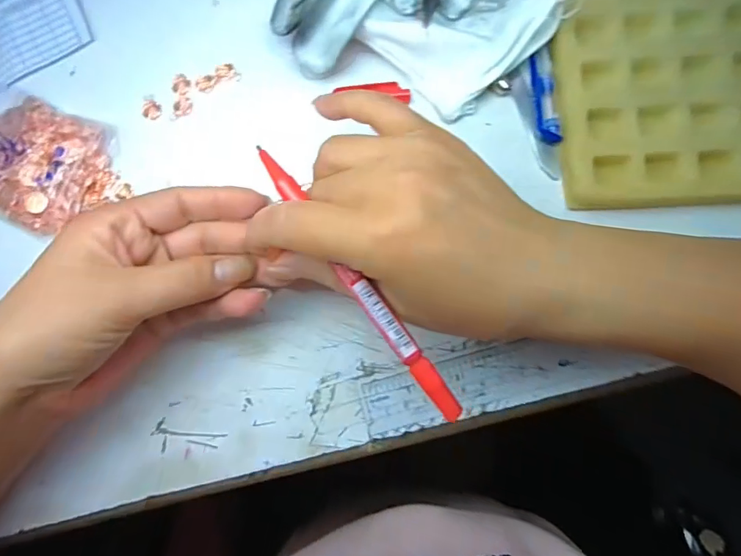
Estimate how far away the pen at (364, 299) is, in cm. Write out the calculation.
Edge pixels: (256, 148), (459, 420)
Physical size across the line of sight ≈ 13.6 cm
Apparent size = sqrt((459 - 256)^2 + (420 - 148)^2) = 339 px
Focal length ≈ 460 px
Distance = focal length * physical size / apparent size = 460 * 13.6 / 339 = 18.5 cm
